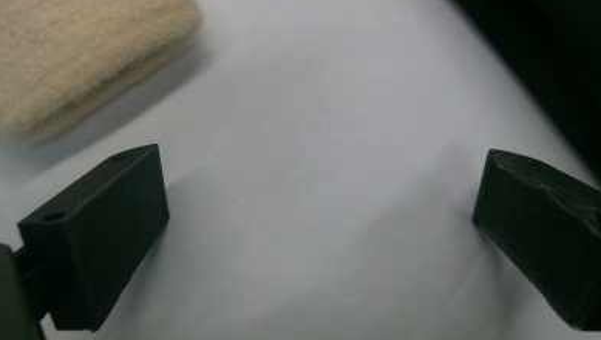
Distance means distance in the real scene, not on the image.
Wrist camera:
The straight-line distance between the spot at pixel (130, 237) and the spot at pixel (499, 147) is 11 cm.
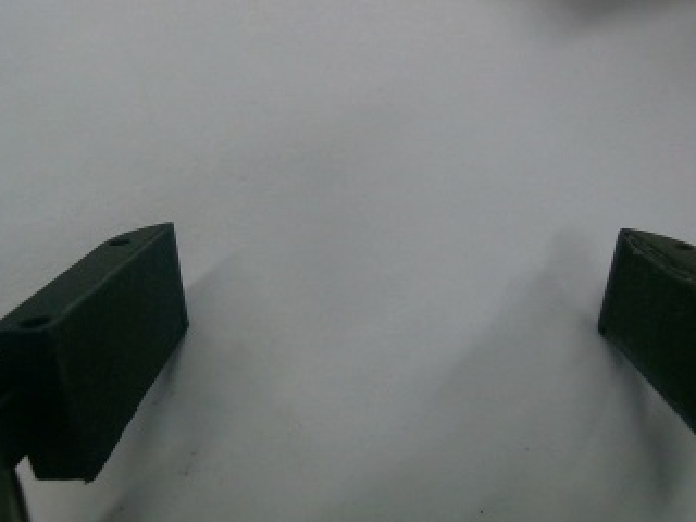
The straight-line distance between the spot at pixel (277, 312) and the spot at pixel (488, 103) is 8 cm.
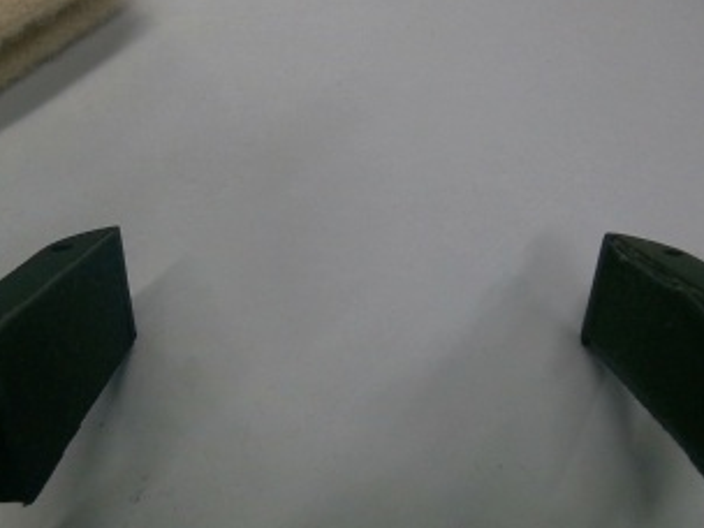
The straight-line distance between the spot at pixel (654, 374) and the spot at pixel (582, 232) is 4 cm.
